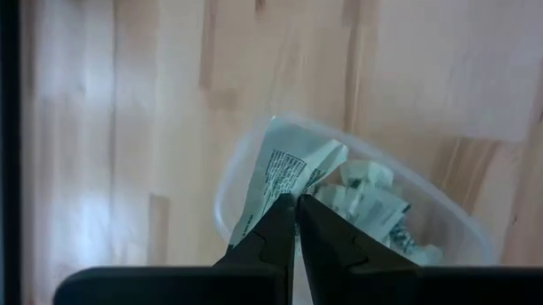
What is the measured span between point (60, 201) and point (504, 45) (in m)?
0.396

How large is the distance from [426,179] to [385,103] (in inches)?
2.11

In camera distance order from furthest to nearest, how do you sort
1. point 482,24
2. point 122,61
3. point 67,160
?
point 67,160, point 122,61, point 482,24

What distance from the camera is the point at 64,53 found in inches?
11.15

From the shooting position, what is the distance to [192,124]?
236 mm

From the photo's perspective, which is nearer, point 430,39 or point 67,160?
point 430,39

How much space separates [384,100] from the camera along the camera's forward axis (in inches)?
7.24

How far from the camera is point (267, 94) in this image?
8.33 inches

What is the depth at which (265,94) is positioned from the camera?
0.696 ft

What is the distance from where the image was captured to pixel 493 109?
0.164 metres

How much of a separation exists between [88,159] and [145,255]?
111 millimetres

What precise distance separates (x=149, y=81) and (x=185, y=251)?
15.0 cm

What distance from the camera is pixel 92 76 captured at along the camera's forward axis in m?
0.272

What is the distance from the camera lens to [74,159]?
28.9 centimetres

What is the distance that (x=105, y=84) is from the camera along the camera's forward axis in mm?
267

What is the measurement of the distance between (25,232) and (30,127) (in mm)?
122

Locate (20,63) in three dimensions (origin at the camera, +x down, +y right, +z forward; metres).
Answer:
(-0.095, -0.269, 0.306)

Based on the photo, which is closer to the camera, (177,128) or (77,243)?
(177,128)

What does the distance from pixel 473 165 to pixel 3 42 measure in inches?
17.00

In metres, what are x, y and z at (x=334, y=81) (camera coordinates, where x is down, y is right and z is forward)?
(-0.048, 0.042, 0.194)

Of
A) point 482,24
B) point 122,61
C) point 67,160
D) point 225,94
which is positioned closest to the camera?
point 482,24

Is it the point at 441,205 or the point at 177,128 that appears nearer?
the point at 441,205

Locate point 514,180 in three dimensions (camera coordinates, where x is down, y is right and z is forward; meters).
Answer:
(0.016, 0.138, 0.163)
